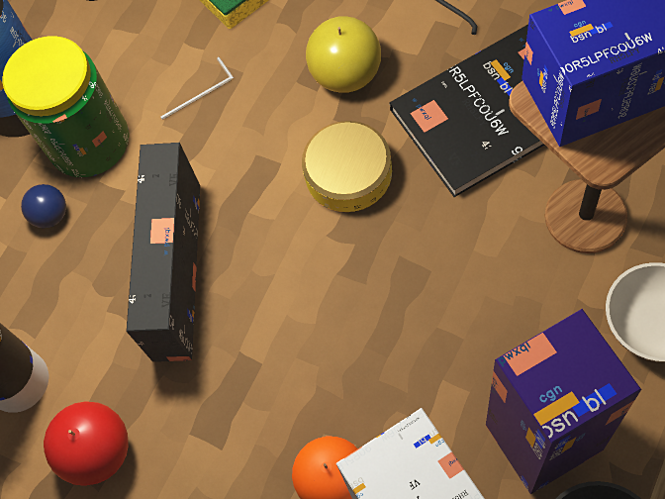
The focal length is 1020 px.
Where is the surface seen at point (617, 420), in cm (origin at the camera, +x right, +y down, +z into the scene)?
(21.2, 12.7, 76.4)

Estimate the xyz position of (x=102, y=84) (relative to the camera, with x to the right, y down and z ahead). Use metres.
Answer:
(-0.216, -0.155, 0.961)

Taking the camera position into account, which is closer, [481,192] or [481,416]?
[481,416]

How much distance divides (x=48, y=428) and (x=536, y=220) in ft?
1.569

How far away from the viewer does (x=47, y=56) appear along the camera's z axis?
933 mm

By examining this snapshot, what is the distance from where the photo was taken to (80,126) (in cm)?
94.8

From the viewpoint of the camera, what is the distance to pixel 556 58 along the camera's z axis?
678mm

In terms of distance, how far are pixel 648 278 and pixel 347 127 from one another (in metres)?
0.310

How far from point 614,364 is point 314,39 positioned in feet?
1.503

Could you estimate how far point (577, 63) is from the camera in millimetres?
674

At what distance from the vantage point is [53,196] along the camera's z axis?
984 millimetres

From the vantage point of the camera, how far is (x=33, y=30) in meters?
1.113

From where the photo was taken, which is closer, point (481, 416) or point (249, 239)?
point (481, 416)

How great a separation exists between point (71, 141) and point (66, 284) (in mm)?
139

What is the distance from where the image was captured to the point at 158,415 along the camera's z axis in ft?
3.031

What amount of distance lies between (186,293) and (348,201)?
0.569 feet

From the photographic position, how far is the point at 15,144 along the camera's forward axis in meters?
1.056

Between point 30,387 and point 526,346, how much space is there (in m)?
0.455

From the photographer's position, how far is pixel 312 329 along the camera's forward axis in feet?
3.090

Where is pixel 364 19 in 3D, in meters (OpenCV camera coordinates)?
(0.034, -0.241, 1.074)
